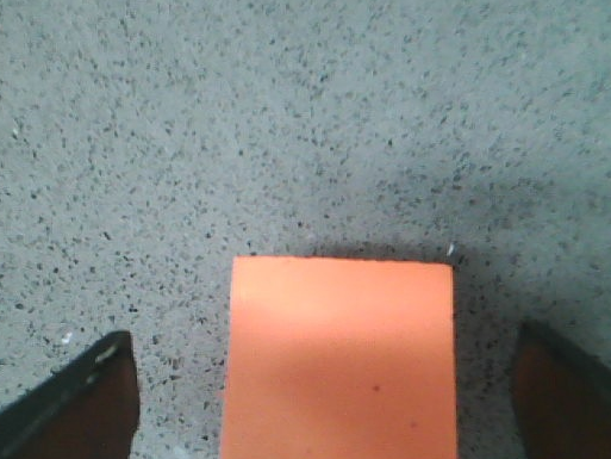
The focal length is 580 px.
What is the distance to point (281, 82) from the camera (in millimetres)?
243

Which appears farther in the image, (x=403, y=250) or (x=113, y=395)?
(x=403, y=250)

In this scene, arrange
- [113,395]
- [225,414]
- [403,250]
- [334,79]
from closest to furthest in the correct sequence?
[113,395] < [225,414] < [403,250] < [334,79]

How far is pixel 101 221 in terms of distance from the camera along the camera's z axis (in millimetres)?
228

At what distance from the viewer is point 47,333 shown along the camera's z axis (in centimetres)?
21.7

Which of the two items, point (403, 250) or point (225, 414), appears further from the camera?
point (403, 250)

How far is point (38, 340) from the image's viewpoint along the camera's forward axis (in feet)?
0.710

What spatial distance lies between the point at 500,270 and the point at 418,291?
0.246 feet

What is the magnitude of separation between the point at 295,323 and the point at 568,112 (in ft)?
0.504

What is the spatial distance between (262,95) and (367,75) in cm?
4.5

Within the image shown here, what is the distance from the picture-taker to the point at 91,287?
22.1 centimetres

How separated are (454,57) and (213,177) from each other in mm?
112

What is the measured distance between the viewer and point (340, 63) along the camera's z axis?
0.244 metres

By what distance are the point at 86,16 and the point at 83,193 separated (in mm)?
81

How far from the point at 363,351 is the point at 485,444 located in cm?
8.0

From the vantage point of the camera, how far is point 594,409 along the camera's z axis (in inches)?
3.34

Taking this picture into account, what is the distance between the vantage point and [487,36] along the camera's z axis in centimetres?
24.6

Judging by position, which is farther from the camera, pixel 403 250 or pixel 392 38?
pixel 392 38

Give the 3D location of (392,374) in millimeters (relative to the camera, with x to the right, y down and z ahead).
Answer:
(22, 37, 151)

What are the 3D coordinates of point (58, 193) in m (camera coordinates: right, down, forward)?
(-0.095, -0.014, 0.232)

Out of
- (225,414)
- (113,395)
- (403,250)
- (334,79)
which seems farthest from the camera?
(334,79)

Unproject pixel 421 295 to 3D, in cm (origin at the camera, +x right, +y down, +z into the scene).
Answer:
(3.1, 1.8, 15.7)

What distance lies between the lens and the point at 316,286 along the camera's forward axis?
0.158 metres
